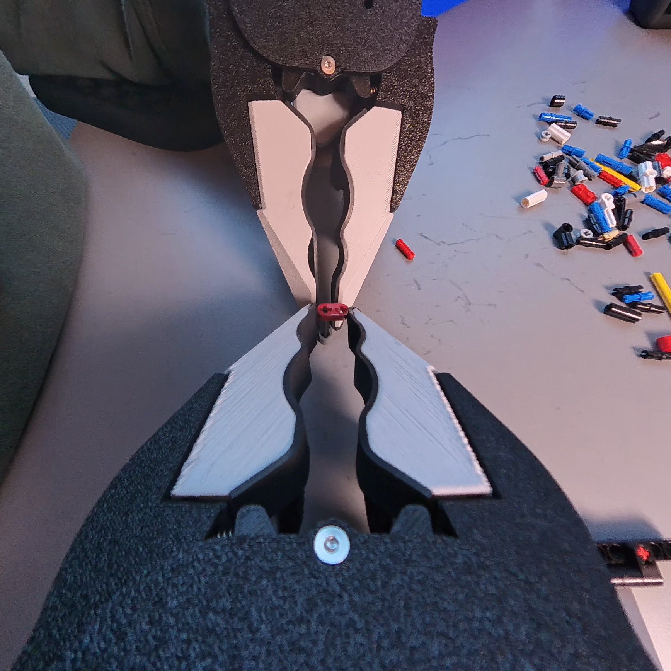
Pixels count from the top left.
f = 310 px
Operator: Please verify whether the lens is less than 60 mm from the point at (9, 629).
Robot: No.
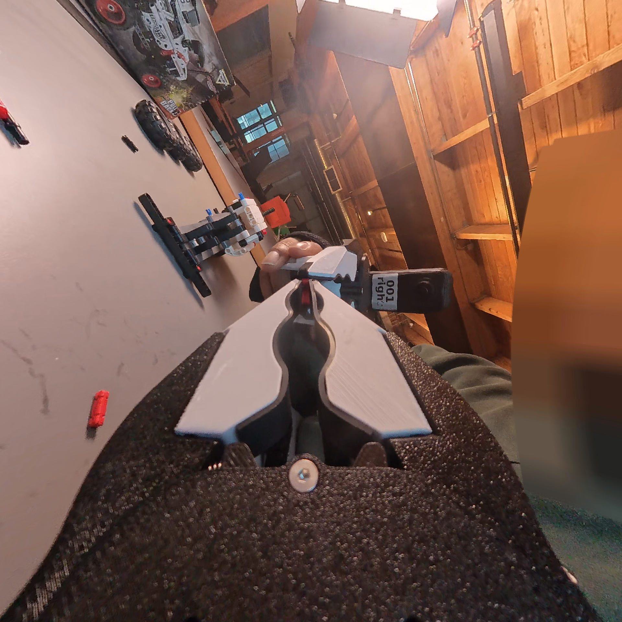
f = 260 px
Operator: Please verify whether the lens is less than 460 mm from the point at (213, 172).
Robot: No.
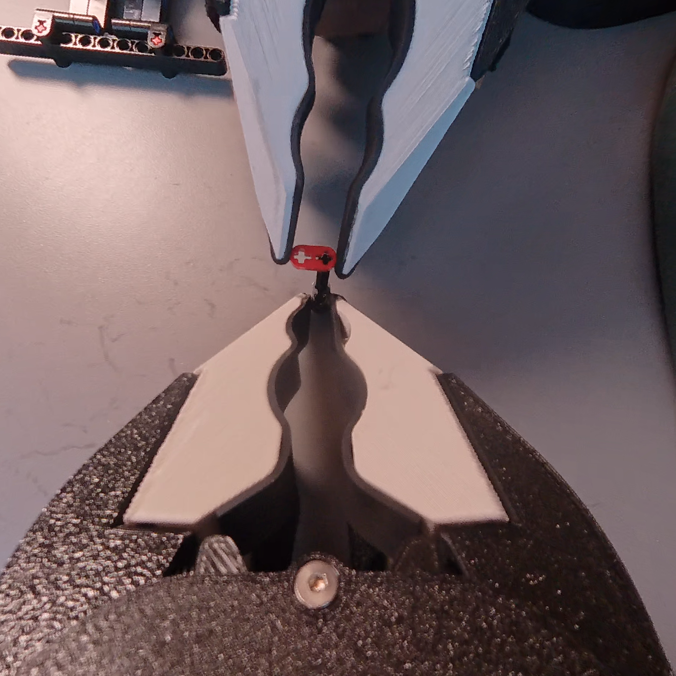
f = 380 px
Operator: Please verify whether the lens is less than 100 mm from the point at (368, 93).
Robot: No.
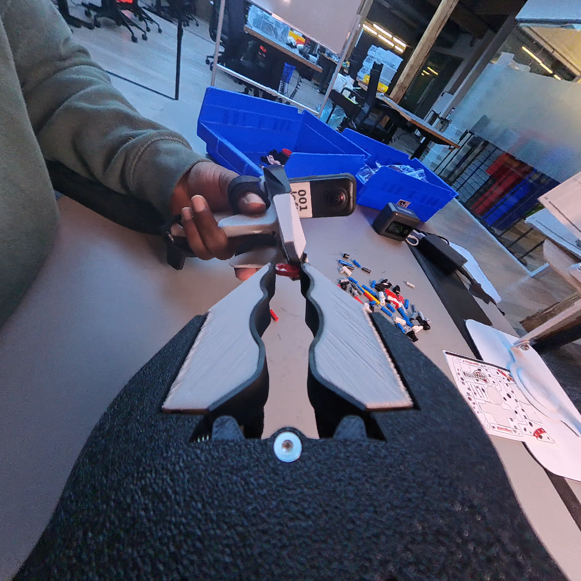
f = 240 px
Operator: Please verify whether the lens is less than 1900 mm from the point at (514, 11).
Robot: No.
